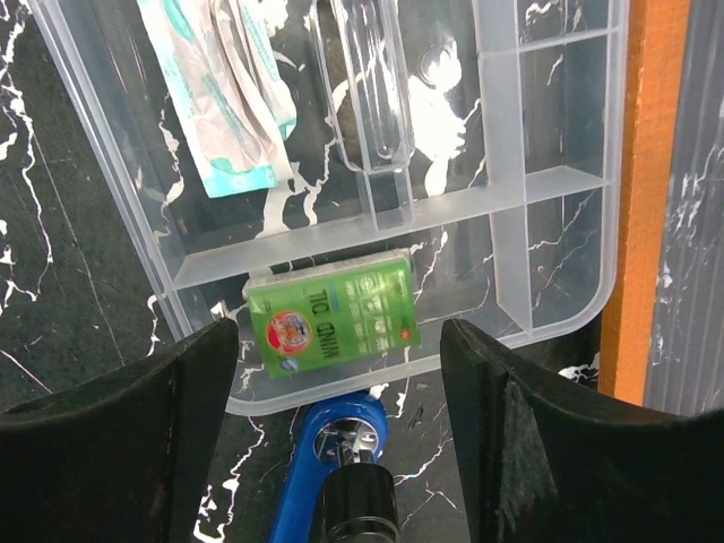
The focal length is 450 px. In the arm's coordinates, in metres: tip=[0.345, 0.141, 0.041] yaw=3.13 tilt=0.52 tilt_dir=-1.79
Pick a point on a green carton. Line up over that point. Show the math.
Green carton: pixel (341, 311)
Spot straight below the gripper: (338, 322)
Gap right in the picture: about 0.001 m
Gap up in the picture: about 0.003 m
Picture right, in the arm's axes = (cos(yaw), sin(yaw)) = (cos(3.13), sin(3.13)) = (-1.000, 0.012)
Picture up, in the arm's axes = (-sin(yaw), cos(yaw)) = (-0.012, -1.000)
Move = gap right * picture right + gap up * picture up = 0.001 * (-1.000, 0.012) + 0.003 * (-0.012, -1.000) = (-0.001, -0.003) m
Target = tip + move = (0.345, 0.141) + (-0.001, -0.003) = (0.344, 0.138) m
Length of the move = sqrt((-0.001)^2 + (-0.003)^2) = 0.003 m
Lined up before moving (within 0.02 m)? 0.003 < 0.02, so yes
